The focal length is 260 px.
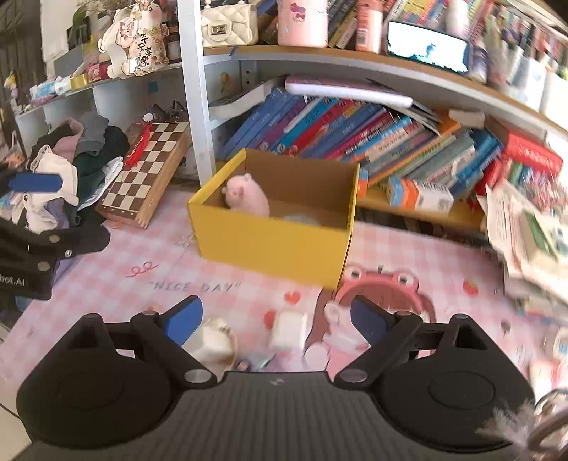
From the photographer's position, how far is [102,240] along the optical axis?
0.15 m

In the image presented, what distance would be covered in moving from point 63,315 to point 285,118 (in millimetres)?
591

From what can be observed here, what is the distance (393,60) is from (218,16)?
32.1 centimetres

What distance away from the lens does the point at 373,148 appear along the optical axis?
0.51 metres

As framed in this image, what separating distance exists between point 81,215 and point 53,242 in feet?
1.65

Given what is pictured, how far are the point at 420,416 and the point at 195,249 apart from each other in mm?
469

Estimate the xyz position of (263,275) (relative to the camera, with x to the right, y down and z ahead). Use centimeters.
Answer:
(-2.0, 6.3, 42.7)

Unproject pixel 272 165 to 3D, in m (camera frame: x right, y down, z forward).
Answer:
(-0.006, -0.145, 0.531)

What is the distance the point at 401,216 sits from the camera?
56.6cm

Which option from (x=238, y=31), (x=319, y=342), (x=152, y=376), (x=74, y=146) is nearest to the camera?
(x=152, y=376)

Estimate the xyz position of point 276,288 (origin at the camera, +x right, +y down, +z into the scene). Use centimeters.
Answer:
(0.1, 8.0, 40.7)

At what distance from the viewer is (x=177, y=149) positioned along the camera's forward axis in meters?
0.55

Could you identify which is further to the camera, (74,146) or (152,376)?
(74,146)

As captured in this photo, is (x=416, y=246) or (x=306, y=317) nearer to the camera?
(x=306, y=317)

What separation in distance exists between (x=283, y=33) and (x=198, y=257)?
418mm

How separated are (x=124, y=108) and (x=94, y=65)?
0.20m

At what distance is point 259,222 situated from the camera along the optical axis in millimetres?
353

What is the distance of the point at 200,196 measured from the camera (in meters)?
0.40

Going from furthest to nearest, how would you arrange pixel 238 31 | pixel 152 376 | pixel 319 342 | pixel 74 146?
pixel 74 146 > pixel 238 31 > pixel 319 342 > pixel 152 376

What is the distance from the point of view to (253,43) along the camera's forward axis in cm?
40.2

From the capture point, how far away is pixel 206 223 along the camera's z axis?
39.1cm

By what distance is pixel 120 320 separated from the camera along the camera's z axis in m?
0.35
